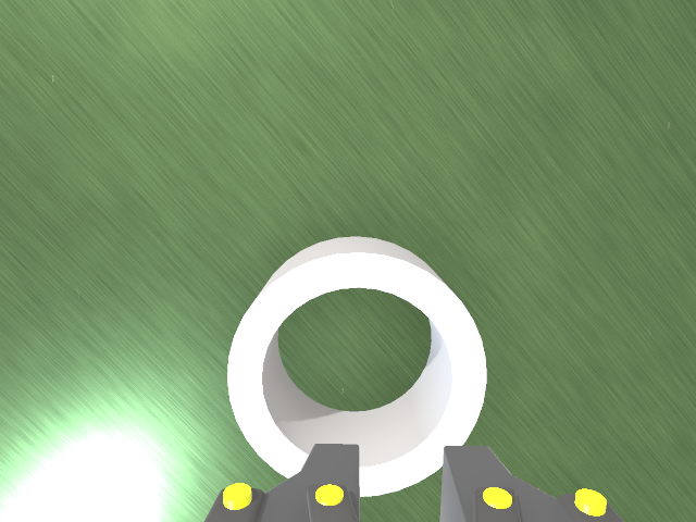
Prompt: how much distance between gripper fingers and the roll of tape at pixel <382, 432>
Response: 12.9 cm.

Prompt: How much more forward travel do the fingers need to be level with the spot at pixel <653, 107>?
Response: 14.6 cm.

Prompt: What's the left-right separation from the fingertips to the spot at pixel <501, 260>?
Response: Right: 6.1 cm.

